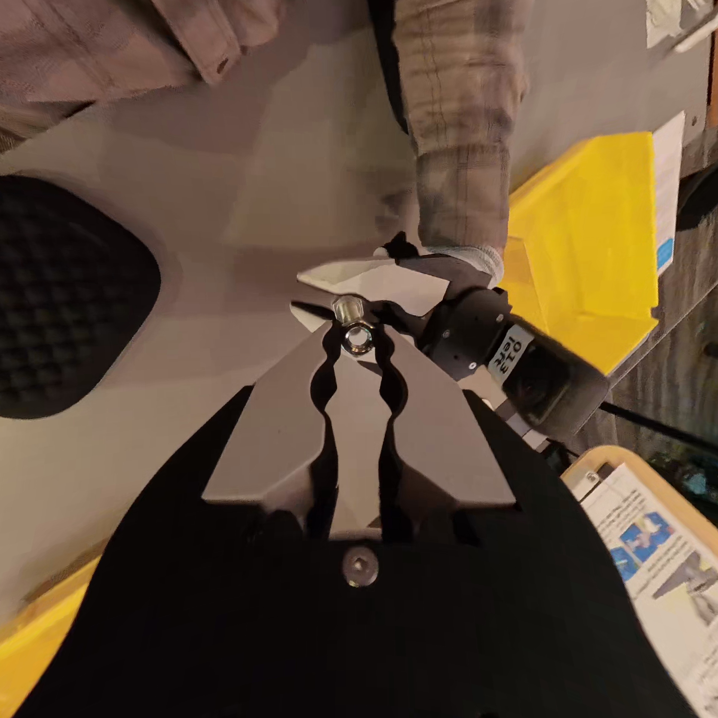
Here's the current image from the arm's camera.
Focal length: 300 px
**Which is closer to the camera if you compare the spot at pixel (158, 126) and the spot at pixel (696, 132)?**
The spot at pixel (158, 126).

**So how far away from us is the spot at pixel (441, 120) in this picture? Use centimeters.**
22.5 centimeters.

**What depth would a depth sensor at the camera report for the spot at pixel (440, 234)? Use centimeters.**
26.0 centimeters.

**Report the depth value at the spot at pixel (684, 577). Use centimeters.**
35.4 centimeters.

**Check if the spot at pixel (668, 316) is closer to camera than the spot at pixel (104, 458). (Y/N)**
N.

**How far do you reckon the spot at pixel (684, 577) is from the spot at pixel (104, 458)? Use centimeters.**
65.8 centimeters.

